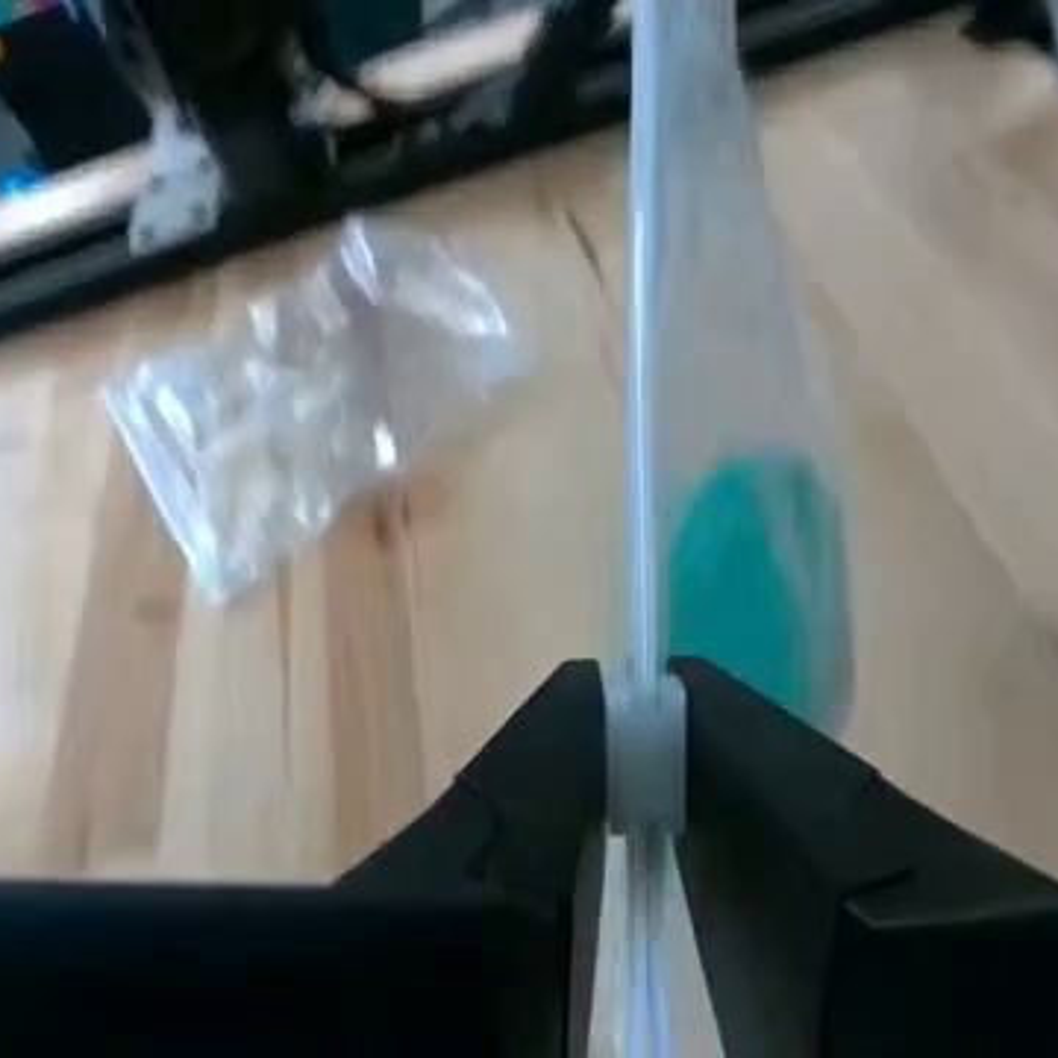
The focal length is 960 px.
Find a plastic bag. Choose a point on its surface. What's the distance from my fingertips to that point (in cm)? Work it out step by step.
Where the fingertips would meet: pixel (623, 702), depth: about 11.0 cm
Plastic bag: pixel (277, 415), depth: about 40.8 cm
Forward = object depth - fingertip depth = 40.8 - 11.0 = 29.8 cm
Right of the fingertips: about -12.0 cm
Down from the fingertips: about -7.1 cm
Distance = sqrt(forward^2 + right^2 + down^2) = sqrt(29.8^2 + (-12.0)^2 + (-7.1)^2) = 32.9 cm
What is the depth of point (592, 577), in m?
0.312
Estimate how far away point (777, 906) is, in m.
0.068
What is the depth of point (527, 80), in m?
0.469
